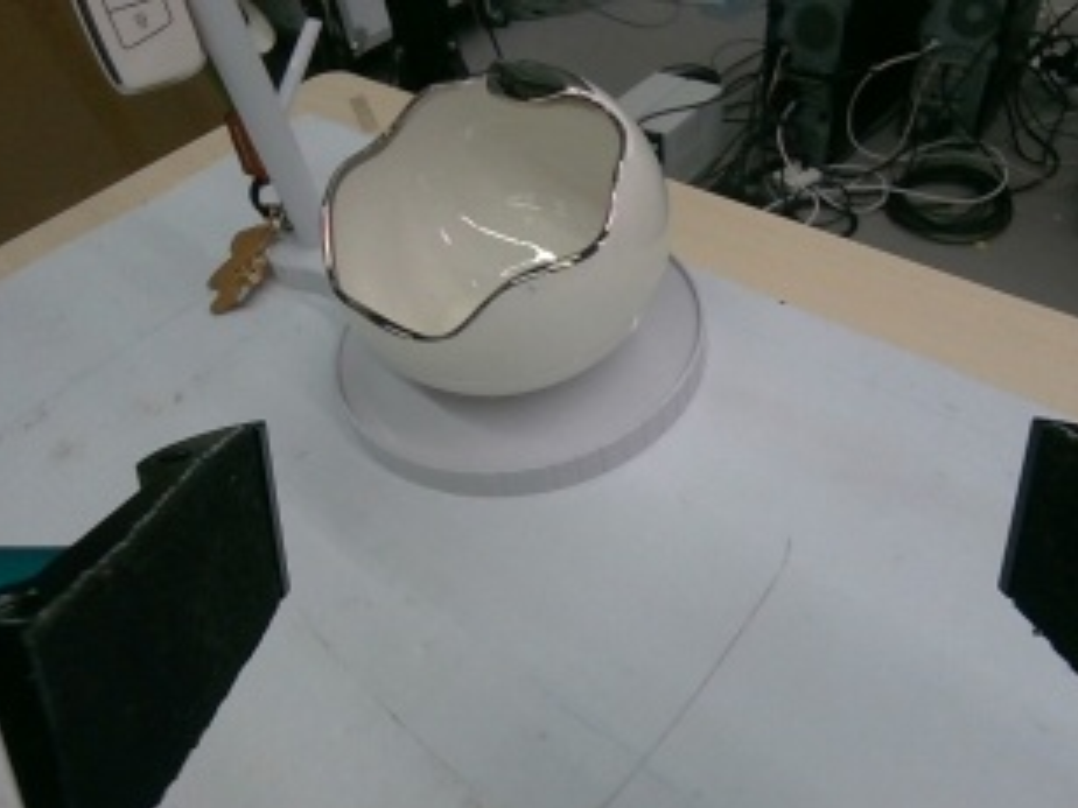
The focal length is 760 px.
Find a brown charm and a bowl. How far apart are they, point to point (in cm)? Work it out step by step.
Brown charm: at (239, 267), depth ≈ 40.7 cm
Bowl: at (495, 239), depth ≈ 34.1 cm
Difference across the image ≈ 14.3 cm
Depth difference = 40.7 - 34.1 = 6.6 cm
Straight-line distance = √(difference across the image² + depth difference²) = √(14.3² + 6.6²) = 15.7 cm
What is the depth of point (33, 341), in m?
0.413
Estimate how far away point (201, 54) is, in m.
0.325
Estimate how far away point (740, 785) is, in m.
0.220
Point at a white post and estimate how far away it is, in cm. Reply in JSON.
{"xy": [246, 106], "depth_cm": 35.2}
